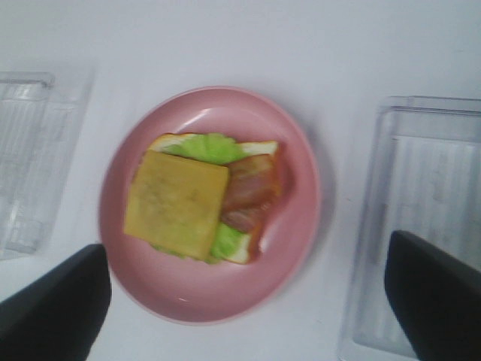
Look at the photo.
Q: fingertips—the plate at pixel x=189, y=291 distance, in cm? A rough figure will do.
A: 23 cm
